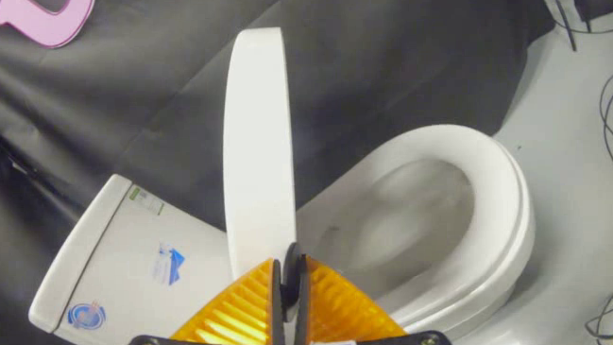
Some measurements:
the white toilet at pixel (120, 265) distance to camera = 13.7 inches
true distance pixel (321, 152) to the seat at pixel (498, 208) = 21.4 inches
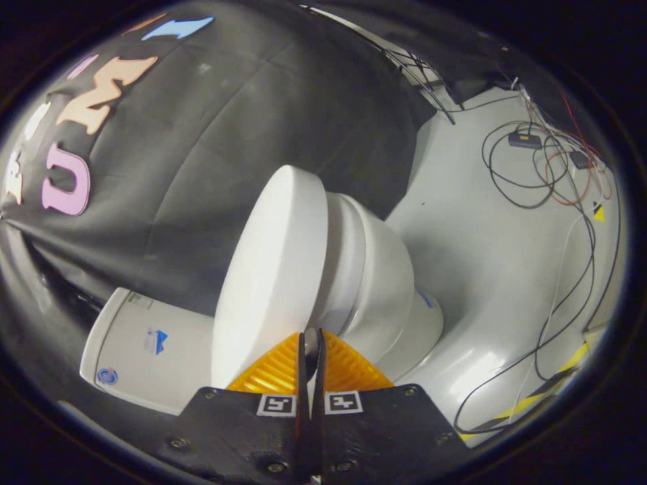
the pale floor at pixel (480, 269) distance to camera = 19.1 inches
true distance pixel (213, 154) to the pale floor at pixel (480, 269) = 33.0 inches
